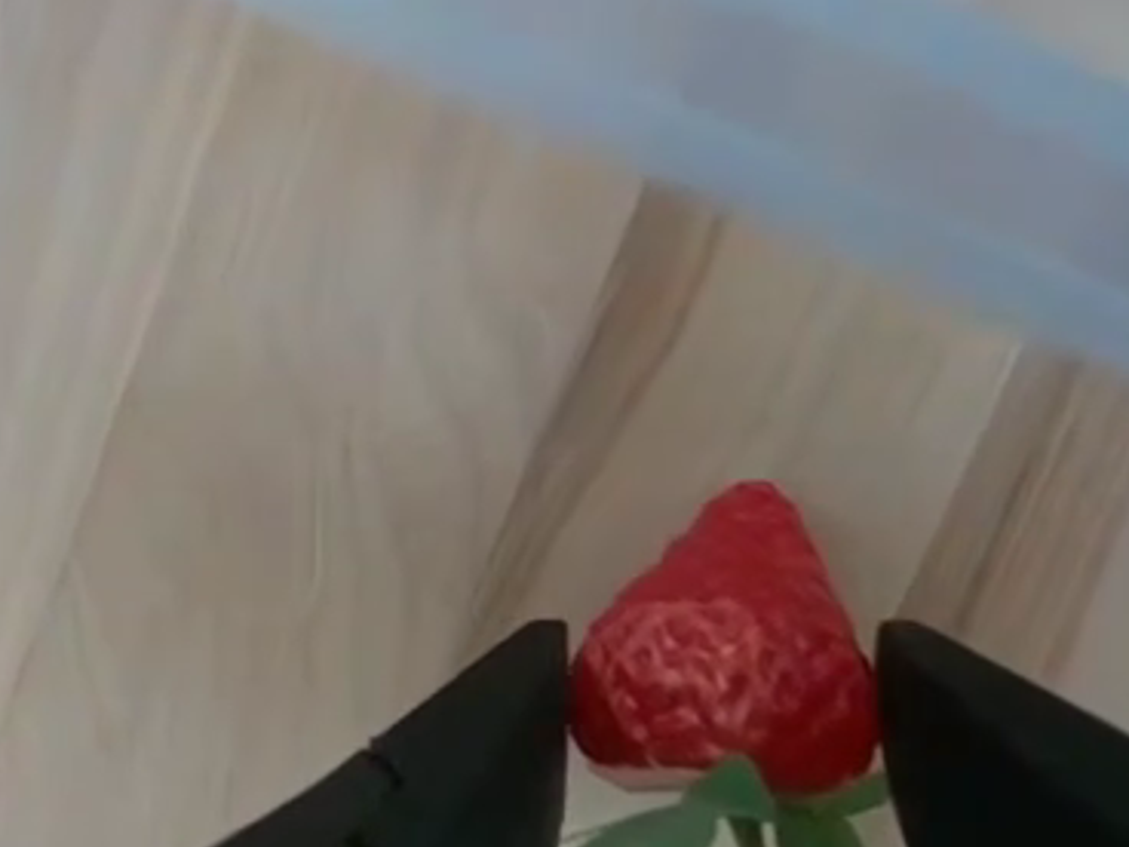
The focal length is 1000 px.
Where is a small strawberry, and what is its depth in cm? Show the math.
Position in the image: (725, 688)
Edges: (582, 747), (866, 771)
Size in pixels = √((866 - 582)² + (771 - 747)²) = 285 px
Real size ≈ 2.8 cm
Distance = focal length · real size / size in pixels = 1000 · 2.8 / 285 = 9.8 cm
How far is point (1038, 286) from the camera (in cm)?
11.3
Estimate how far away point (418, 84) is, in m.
0.110
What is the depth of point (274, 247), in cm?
11.2
